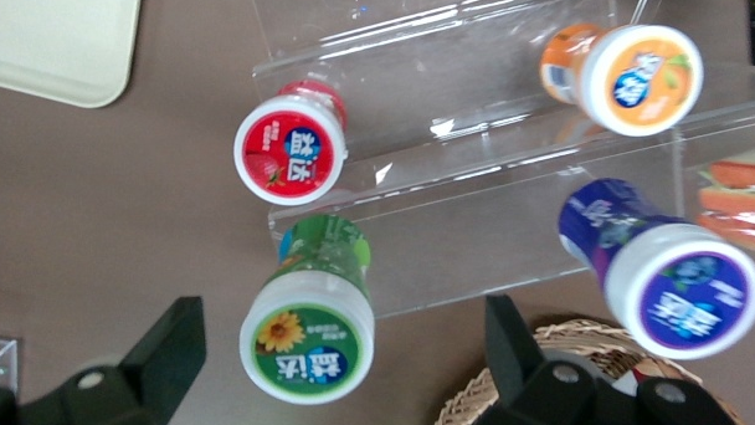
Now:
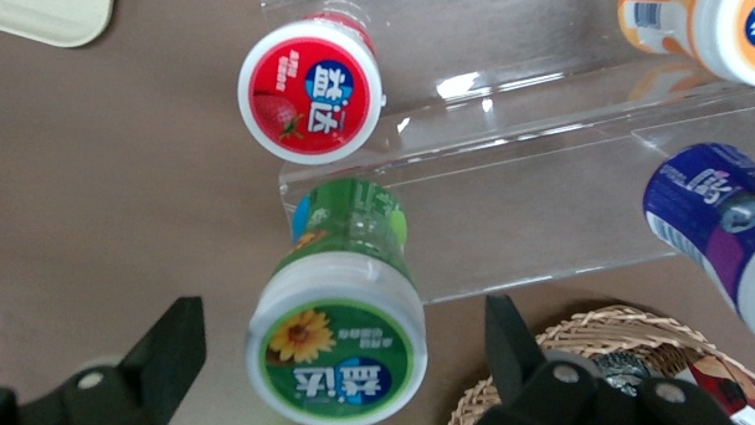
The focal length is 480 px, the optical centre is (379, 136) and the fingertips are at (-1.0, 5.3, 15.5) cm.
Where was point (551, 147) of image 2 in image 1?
[485, 185]
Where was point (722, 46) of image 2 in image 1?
[596, 106]
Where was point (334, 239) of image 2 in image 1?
[306, 261]
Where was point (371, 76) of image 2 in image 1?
[335, 138]
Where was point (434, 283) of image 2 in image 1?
[396, 298]
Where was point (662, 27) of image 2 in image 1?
[567, 87]
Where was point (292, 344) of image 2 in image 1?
[274, 338]
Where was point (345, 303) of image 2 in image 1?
[311, 306]
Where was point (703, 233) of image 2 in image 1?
[591, 249]
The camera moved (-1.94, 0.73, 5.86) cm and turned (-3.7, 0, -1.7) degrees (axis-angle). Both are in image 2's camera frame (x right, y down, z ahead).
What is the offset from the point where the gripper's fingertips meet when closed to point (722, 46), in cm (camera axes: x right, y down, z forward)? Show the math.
Match in image 1: (596, 106)
Lens distortion: small
Corrected for the turn = (596, 106) rotated by (3.7, 0, 1.7) degrees = (599, 81)
Parallax in x = 599 − 722 = -123 px
Pixels from centre = 599 − 379 = 220 px
Depth = (focal length × move right − pixels from centre × move ahead) / parallax = (480 × (-1.94) − 220 × 5.86) / (-123) = (-931.2 − 1289.2) / (-123) = -2220.4 / (-123) = 18.1 cm
Right of the camera = (x − centre x) × depth / focal length = (722 − 379) × 18.1 / 480 = 12.9 cm
Down from the camera = (y − centre y) × depth / focal length = (46 − 136) × 18.1 / 480 = -3.4 cm
Offset = (right, down, depth) − fingertips = (12.9, -3.4, 18.1) − (-1.0, 5.3, 15.5) = (13.9, -8.7, 2.6) cm
Between the fingers? no
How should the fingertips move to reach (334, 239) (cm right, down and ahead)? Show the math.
Match in image 1: (306, 261)
Lens distortion: small
Corrected for the turn = (306, 261) rotated by (3.7, 0, 1.7) degrees = (304, 226)
Parallax in x = 304 − 334 = -30 px
Pixels from centre = 304 − 379 = -75 px
Depth = (focal length × move right − pixels from centre × move ahead) / parallax = (480 × (-1.94) − (-75) × 5.86) / (-30) = (-931.2 − (-439.5)) / (-30) = -491.7 / (-30) = 16.4 cm
Right of the camera = (x − centre x) × depth / focal length = (334 − 379) × 16.4 / 480 = -1.5 cm
Down from the camera = (y − centre y) × depth / focal length = (239 − 136) × 16.4 / 480 = 3.5 cm
Offset = (right, down, depth) − fingertips = (-1.5, 3.5, 16.4) − (-1.0, 5.3, 15.5) = (-0.5, -1.8, 0.9) cm
Between the fingers? maybe
